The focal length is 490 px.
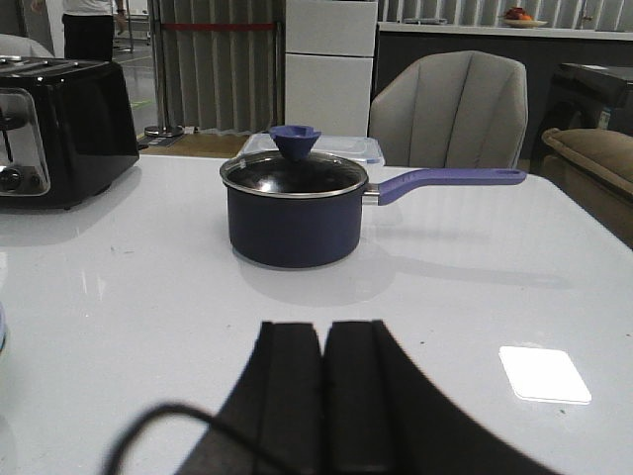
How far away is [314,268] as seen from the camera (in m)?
0.547

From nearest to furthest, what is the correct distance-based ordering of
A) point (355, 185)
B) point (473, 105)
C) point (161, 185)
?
point (355, 185), point (161, 185), point (473, 105)

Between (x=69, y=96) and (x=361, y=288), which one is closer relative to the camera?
(x=361, y=288)

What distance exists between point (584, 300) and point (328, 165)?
1.012 ft

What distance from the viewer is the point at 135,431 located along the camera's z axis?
0.332 meters

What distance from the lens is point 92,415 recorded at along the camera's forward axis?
1.128 ft

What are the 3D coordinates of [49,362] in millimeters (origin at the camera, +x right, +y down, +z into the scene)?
(-210, 109, 392)

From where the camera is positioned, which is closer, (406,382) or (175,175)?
(406,382)

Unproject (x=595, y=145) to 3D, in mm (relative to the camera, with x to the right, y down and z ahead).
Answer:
(860, -244, 1496)

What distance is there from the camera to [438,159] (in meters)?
1.680

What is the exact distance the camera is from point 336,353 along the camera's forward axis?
102 millimetres

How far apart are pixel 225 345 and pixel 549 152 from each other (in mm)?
1706

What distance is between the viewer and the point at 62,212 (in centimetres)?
66.8

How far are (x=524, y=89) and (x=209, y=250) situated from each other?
121.7cm

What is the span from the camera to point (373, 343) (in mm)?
105

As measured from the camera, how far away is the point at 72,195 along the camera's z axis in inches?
25.95

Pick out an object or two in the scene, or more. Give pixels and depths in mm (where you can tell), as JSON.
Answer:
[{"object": "pot", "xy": [294, 212], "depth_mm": 504}, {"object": "thin dark cable", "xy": [172, 408]}]

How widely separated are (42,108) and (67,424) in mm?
423
